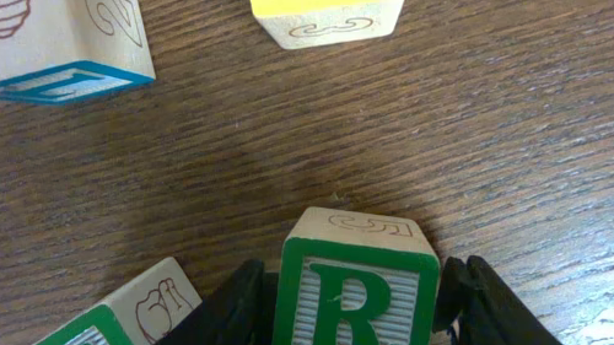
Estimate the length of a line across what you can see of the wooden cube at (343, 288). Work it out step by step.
Real size ≈ 3.0 cm
Opposite edges: (280, 281), (434, 299)
Size in pixels = √((434 − 280)² + (299 − 281)²) = 155 px
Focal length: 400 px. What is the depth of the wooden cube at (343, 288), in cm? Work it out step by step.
Depth = focal length × real size ÷ size in pixels = 400 × 3.0 ÷ 155 = 7.7 cm
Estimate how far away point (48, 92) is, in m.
0.101
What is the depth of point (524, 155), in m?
0.109
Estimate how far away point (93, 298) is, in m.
0.115
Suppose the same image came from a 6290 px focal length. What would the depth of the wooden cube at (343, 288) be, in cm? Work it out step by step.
Depth = focal length × real size ÷ size in pixels = 6290 × 3.0 ÷ 155 = 121.7 cm
